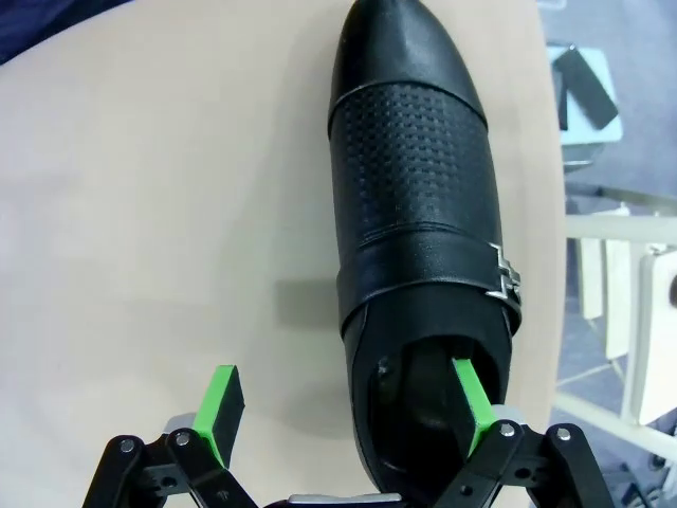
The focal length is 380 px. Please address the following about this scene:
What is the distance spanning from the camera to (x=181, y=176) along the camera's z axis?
21.5 centimetres

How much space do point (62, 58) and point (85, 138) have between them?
0.07m

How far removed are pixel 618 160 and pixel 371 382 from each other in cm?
128.5

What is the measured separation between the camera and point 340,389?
23.7 cm

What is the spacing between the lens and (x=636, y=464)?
125.2 centimetres

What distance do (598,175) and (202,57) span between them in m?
1.20

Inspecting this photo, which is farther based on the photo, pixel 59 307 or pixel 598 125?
pixel 598 125

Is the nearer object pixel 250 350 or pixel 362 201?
pixel 362 201

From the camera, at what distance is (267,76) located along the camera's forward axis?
20.4cm

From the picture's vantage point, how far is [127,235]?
0.730 feet

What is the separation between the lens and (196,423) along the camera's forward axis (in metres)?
0.10

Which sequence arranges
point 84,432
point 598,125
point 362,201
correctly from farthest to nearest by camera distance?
point 598,125 > point 84,432 > point 362,201

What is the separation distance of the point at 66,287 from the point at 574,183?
1.22 metres

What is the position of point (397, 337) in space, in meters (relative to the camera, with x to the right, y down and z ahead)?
(0.020, 0.026, 0.130)

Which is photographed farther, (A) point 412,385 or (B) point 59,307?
(B) point 59,307

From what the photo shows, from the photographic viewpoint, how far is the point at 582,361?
3.880ft

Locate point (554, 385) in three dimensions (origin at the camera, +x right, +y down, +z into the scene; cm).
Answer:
(15.4, 8.7, 23.5)

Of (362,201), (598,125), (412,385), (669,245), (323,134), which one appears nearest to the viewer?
(412,385)

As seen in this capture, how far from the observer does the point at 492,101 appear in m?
0.20

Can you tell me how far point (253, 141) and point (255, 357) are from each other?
13.2 cm

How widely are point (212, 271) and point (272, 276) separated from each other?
3.8cm

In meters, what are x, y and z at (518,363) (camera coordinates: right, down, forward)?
(0.120, 0.067, 0.232)

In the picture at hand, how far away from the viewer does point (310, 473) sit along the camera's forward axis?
0.25 meters
